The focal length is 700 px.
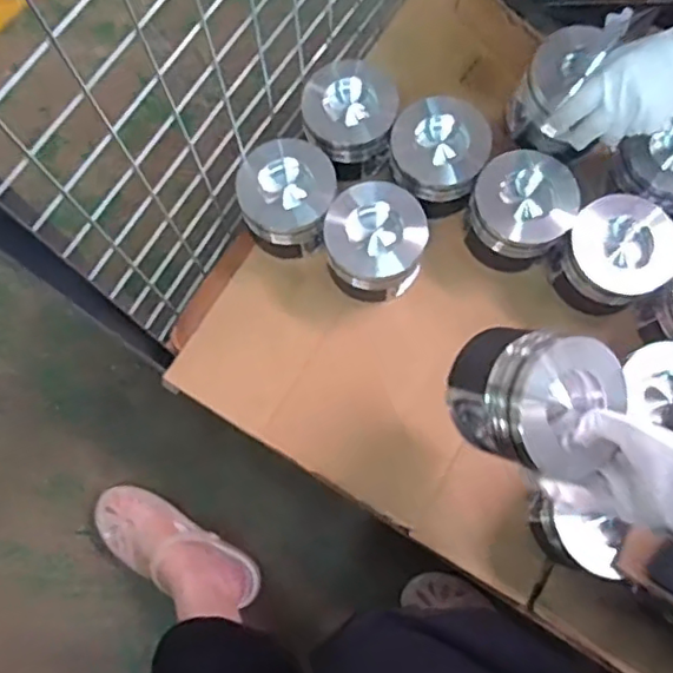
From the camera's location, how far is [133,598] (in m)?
0.965

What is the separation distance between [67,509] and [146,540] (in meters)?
0.139

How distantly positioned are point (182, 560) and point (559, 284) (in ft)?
1.856

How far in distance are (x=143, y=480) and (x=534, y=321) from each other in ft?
1.935

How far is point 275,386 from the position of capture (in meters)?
0.829

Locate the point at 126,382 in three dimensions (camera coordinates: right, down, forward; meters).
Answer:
(-0.306, 0.066, 1.017)

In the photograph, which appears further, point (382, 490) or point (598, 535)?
point (382, 490)

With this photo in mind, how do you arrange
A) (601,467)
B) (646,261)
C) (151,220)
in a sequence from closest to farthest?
(601,467) → (151,220) → (646,261)

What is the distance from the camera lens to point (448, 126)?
78.9 cm

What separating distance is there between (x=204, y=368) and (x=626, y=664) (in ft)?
1.793

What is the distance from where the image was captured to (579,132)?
0.712 metres

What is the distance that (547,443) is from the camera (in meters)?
0.573

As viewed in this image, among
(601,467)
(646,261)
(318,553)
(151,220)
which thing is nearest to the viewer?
(601,467)

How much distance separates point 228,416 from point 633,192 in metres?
0.530

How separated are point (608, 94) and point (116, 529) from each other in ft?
2.606

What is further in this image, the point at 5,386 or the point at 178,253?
the point at 5,386

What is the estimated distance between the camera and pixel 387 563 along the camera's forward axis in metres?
0.948

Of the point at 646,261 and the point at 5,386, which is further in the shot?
the point at 5,386

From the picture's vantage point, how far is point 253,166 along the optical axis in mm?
792

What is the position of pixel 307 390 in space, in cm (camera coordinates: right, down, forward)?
(-3.5, 6.3, 82.0)

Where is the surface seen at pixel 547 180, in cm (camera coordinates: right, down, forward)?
(23.5, -17.4, 77.4)

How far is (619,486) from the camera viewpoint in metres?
0.553

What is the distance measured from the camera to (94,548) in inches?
38.25
